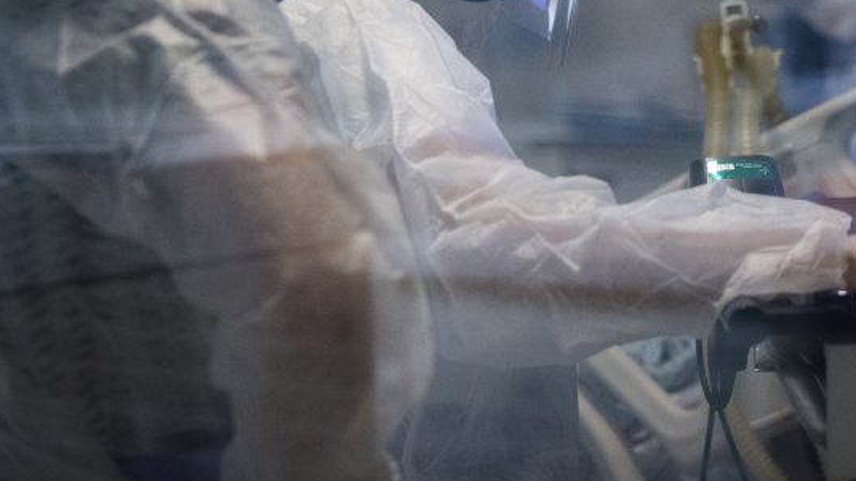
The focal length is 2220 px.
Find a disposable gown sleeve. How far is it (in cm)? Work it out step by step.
Position in the image: (535, 219)
Edge pixels: (284, 3), (839, 283)
Apparent span = sqrt((839 - 284)**2 + (283 - 3)**2) = 622 px
Real span ~ 49.3 cm
Distance = focal length * real span / apparent span = 2220 * 49.3 / 622 = 176.0 cm
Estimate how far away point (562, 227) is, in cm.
174.1
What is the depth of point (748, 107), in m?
2.477
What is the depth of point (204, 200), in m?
1.469
